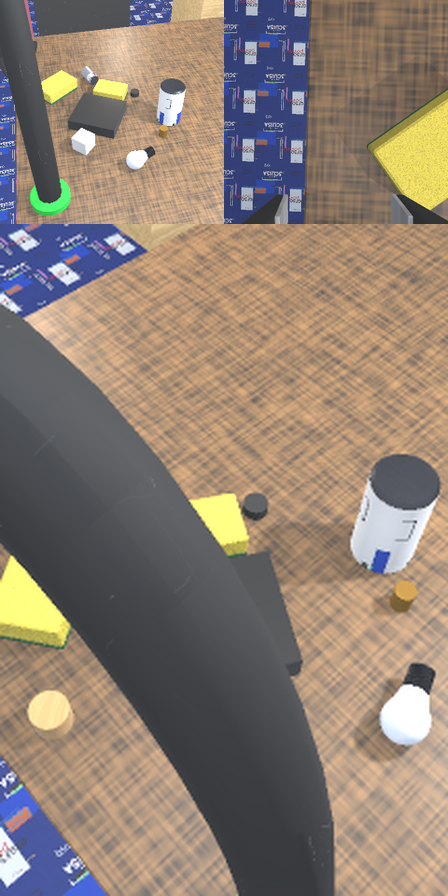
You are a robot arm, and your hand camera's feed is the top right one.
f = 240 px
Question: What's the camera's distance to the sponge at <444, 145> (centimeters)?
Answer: I'd say 21.9 cm.

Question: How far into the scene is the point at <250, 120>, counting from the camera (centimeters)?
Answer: About 103.0 cm from the camera.

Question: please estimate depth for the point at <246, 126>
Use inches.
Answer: 40.5 in, roughly.

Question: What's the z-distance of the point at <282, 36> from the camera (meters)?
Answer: 1.036 m from the camera.

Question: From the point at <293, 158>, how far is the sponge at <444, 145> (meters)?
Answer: I get 0.883 m.

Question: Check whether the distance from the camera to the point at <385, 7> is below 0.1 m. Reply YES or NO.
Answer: NO

